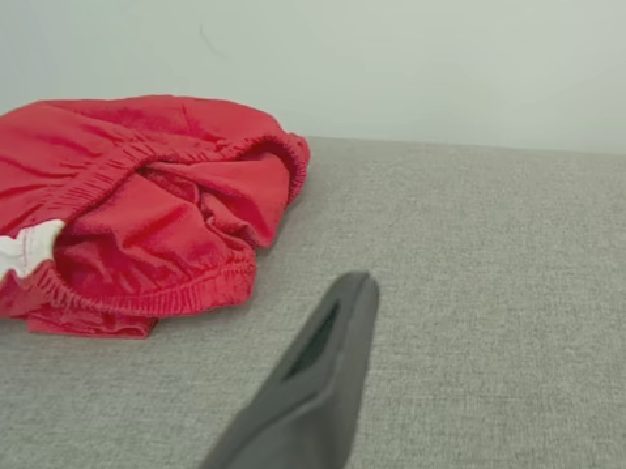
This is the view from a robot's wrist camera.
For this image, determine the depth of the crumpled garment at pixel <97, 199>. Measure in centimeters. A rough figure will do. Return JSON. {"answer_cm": 31}
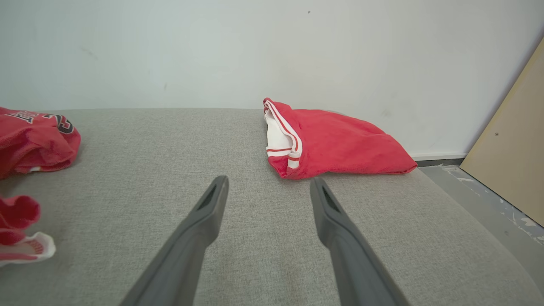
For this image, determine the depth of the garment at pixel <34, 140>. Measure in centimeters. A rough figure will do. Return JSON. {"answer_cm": 20}
